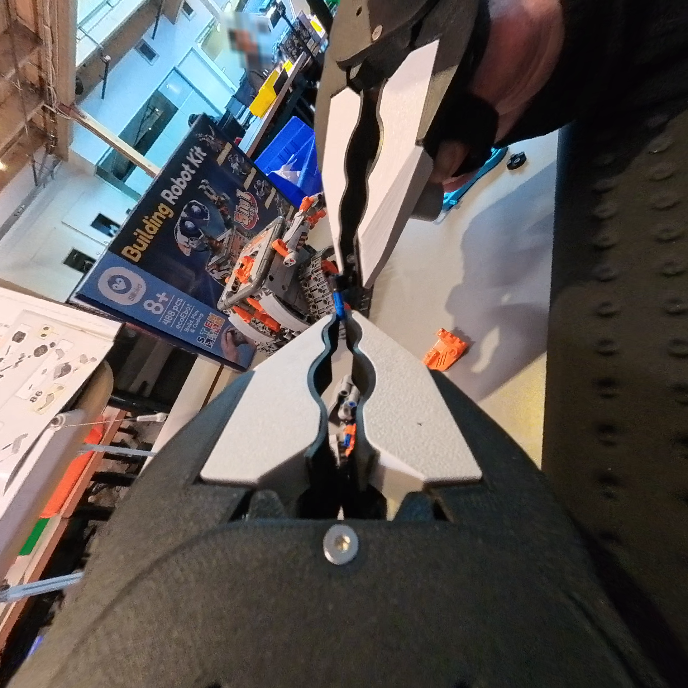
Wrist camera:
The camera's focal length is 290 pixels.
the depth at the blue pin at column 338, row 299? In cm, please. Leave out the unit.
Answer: 14.4
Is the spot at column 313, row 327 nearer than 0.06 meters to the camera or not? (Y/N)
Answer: N.
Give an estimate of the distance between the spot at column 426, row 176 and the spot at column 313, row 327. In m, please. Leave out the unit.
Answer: 0.086
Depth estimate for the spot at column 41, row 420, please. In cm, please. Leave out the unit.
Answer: 29.2
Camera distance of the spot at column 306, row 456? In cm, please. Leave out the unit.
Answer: 6.8
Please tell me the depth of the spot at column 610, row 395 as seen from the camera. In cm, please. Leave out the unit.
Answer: 13.7
